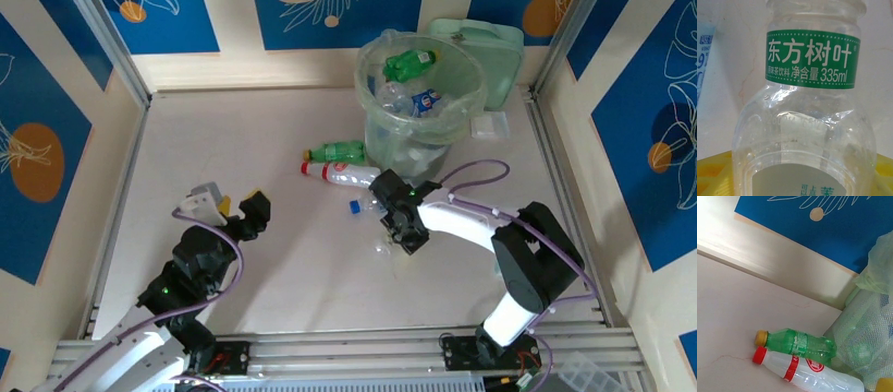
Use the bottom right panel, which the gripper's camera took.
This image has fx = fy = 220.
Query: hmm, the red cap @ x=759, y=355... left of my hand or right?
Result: left
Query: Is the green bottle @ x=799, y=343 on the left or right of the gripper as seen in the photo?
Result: right
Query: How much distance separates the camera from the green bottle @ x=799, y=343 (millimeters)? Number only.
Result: 410
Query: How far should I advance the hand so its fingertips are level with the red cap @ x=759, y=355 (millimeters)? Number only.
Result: 237
